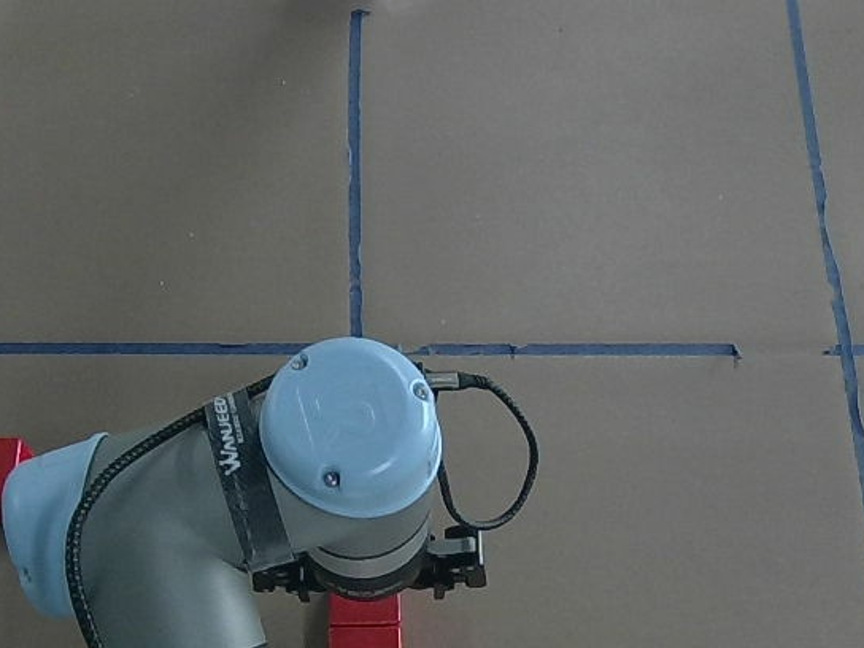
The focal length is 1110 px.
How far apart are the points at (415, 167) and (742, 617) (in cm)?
46.3
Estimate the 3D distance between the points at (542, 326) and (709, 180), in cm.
21.1
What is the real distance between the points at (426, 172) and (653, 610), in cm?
42.1
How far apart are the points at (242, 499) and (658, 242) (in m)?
0.583
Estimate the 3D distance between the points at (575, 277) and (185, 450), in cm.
53.4
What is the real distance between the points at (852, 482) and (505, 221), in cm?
34.9
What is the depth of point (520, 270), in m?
0.929
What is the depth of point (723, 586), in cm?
83.0
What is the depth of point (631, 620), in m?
0.820
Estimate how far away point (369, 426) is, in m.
0.462
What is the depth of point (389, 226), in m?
0.940
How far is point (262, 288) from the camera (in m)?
0.919
